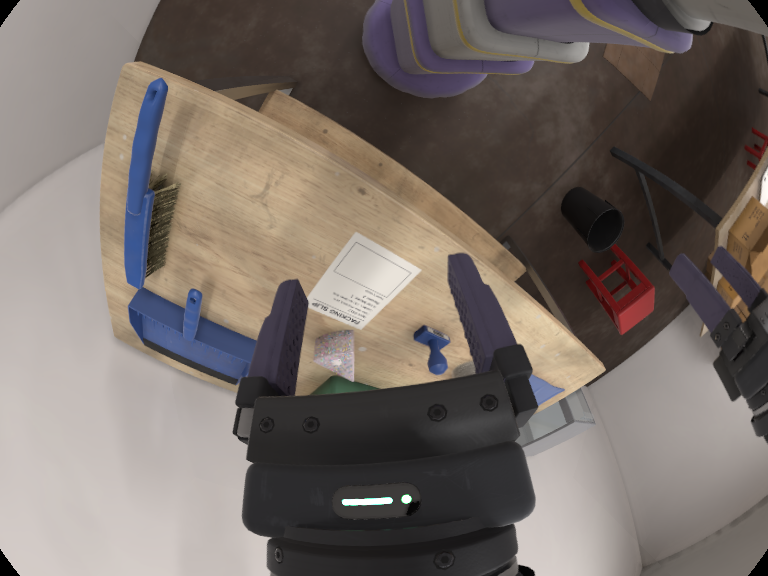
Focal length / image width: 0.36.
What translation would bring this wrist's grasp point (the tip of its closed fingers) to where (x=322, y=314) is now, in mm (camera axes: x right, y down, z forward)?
(-89, 44, 289)

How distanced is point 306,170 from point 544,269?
5.130 feet

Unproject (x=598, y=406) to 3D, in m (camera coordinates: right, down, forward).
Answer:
(2.785, 1.539, 2.655)

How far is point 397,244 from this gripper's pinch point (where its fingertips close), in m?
0.220

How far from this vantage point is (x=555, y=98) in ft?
2.688

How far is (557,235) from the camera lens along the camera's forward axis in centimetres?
129.5

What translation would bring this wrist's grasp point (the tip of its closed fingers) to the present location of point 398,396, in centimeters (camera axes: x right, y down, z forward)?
(0.8, 3.1, -6.4)

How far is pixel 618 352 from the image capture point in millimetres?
2378

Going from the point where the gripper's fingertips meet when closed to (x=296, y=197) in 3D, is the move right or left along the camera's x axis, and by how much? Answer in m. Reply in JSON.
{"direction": "left", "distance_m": 0.093}

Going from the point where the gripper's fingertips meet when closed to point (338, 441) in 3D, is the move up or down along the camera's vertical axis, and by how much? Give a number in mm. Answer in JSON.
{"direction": "down", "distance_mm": 41}

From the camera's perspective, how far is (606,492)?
144.7cm

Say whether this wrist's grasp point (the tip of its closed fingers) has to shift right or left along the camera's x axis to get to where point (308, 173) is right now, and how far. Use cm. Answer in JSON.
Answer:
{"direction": "left", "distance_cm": 7.6}

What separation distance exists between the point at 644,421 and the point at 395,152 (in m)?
3.859

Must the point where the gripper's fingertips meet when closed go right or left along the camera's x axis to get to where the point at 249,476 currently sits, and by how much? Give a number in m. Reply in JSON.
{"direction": "left", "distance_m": 0.029}

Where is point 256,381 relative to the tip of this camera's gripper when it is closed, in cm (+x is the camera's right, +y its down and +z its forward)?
(-3.8, 3.5, -4.7)

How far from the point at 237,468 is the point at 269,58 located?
1242mm

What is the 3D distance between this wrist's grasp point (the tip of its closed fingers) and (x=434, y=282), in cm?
27.0

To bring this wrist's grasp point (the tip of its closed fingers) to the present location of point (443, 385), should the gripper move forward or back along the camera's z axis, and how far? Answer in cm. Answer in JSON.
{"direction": "back", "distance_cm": 6.4}

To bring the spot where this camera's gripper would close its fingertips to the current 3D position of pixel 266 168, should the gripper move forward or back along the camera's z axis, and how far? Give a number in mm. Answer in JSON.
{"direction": "forward", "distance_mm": 133}

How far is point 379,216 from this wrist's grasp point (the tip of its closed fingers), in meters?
0.201
